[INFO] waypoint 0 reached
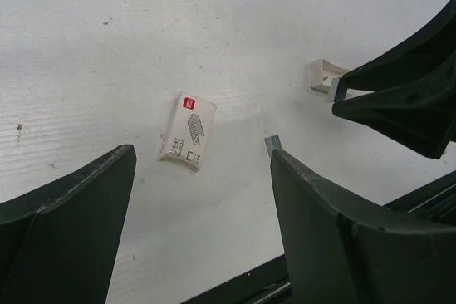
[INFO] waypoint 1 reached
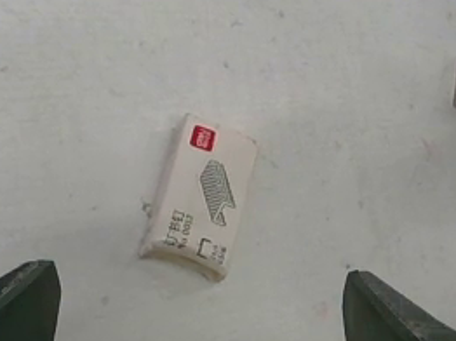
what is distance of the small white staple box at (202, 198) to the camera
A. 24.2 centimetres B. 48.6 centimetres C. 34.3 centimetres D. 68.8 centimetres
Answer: A.
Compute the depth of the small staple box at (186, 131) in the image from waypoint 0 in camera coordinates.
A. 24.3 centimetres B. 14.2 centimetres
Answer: A.
